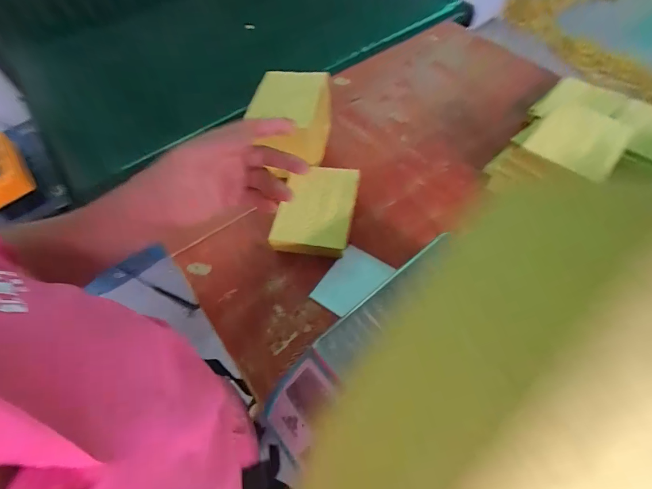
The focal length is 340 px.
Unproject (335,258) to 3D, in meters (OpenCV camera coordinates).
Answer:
(0.015, 0.021, 0.533)

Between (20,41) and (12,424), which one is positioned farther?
(20,41)

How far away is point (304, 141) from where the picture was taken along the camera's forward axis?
553 mm

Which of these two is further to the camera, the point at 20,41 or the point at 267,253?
the point at 20,41

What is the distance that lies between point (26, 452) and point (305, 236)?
0.400m

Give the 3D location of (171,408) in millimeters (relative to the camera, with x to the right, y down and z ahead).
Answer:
(-112, 119, 244)

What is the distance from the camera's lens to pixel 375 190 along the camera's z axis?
0.648 m

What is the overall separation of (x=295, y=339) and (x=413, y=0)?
109.4 cm

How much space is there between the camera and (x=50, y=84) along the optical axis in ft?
4.025

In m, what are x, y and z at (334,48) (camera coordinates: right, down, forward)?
(0.029, -0.691, 1.186)

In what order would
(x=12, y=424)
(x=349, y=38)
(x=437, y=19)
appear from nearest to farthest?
(x=12, y=424) → (x=437, y=19) → (x=349, y=38)

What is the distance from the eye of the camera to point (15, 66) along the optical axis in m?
1.155

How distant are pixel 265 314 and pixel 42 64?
137.8cm

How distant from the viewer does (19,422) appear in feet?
0.468

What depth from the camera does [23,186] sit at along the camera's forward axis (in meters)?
0.547

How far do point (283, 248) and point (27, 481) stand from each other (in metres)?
0.404

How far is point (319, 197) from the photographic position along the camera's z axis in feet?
1.837

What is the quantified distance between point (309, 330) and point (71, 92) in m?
1.454

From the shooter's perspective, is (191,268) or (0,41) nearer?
(191,268)

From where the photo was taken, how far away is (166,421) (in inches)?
9.12

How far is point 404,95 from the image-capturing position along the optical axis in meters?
0.779

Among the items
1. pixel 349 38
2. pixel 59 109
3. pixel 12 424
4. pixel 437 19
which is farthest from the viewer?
pixel 59 109

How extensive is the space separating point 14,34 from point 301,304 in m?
1.354
